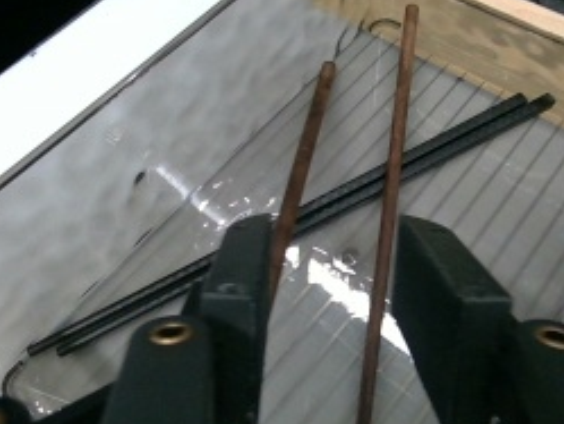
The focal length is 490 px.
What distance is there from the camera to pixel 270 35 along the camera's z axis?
0.682ft

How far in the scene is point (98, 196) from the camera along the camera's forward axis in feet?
0.59

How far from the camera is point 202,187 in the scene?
0.23 meters

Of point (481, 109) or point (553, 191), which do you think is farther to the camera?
point (481, 109)

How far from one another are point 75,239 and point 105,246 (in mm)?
16

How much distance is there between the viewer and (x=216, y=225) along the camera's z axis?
0.708ft

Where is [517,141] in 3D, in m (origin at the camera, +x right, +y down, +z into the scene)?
(0.107, -0.032, 0.222)

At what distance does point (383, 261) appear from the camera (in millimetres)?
198

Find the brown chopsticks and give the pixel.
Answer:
(386, 241)

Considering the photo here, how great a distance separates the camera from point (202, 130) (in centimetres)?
20.7

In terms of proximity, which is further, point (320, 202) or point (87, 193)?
point (320, 202)

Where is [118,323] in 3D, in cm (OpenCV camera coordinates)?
(-6.4, 4.4, 19.5)

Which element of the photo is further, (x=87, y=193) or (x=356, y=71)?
(x=356, y=71)

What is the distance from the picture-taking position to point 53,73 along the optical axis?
0.904 ft

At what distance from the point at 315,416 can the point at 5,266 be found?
118mm

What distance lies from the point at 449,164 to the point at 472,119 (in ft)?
0.08

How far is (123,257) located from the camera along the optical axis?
0.21m

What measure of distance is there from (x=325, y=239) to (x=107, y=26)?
0.19 meters
